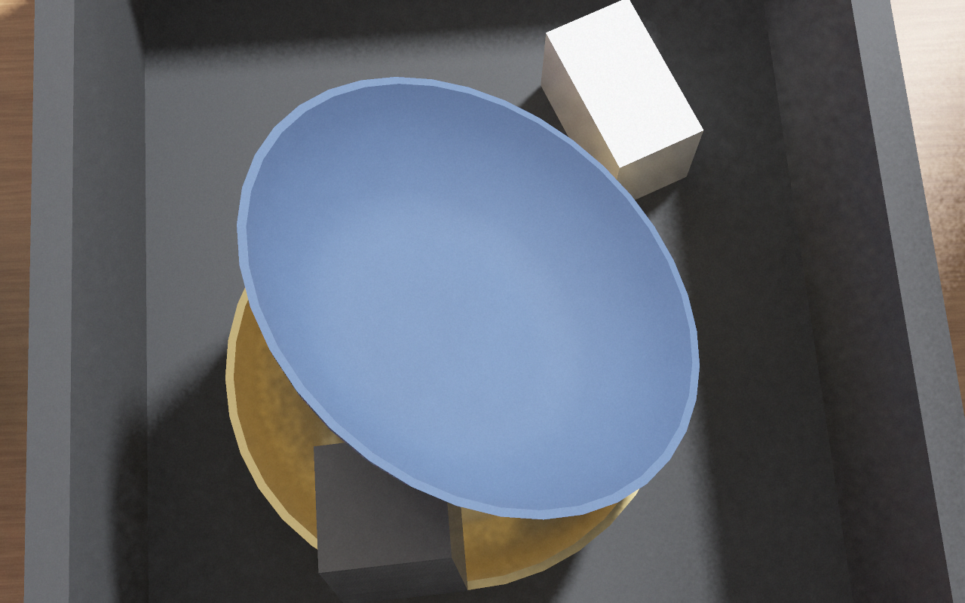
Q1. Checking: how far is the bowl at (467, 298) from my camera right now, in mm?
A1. 515 mm

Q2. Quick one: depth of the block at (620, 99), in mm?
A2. 579 mm

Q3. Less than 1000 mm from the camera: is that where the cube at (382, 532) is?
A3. Yep

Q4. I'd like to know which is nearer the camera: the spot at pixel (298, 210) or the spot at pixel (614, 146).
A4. The spot at pixel (298, 210)

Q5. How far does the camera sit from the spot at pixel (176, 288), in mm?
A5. 604 mm

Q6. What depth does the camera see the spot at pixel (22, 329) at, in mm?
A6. 601 mm

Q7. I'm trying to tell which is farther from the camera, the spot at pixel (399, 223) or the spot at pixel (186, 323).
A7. The spot at pixel (186, 323)

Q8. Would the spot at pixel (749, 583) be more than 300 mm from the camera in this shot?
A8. Yep

